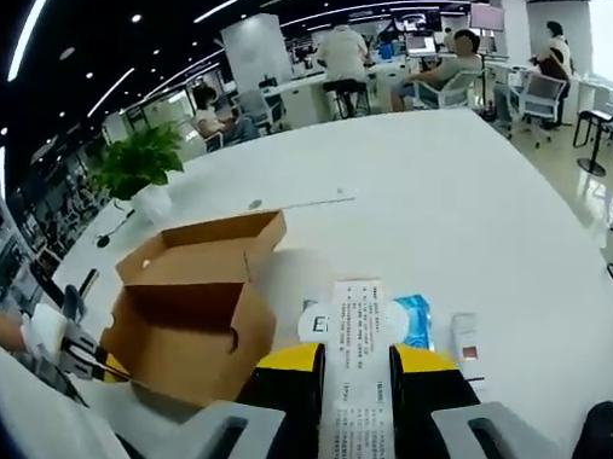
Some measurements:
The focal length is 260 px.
Of the point at (337, 437) and the box seen at (188, 300), which sits deeper in the scene? Tell me briefly. -> Farther: the box seen at (188, 300)
How far off is the flat printed pack seen at (357, 389) from whoever took this picture? Tell me briefly. -> Approximately 8.2 centimetres.
If I'm looking through this camera, how far away is the white table seen at (472, 214)? Tell me briefly. -> Somewhere near 37.5 centimetres.
What distance is the blue wipes pack seen at (406, 318) from the camera at? Tell me briefly. -> Looks like 21.8 centimetres.
the camera and the point at (145, 284) less than 15 centimetres apart? -> no
Determine whether the point at (223, 203) or the point at (499, 313) is closer to the camera. Tell me briefly. -> Pretty sure it's the point at (499, 313).
closer to camera: the point at (467, 85) or the point at (377, 86)? Tell me briefly. -> The point at (467, 85) sits closer.
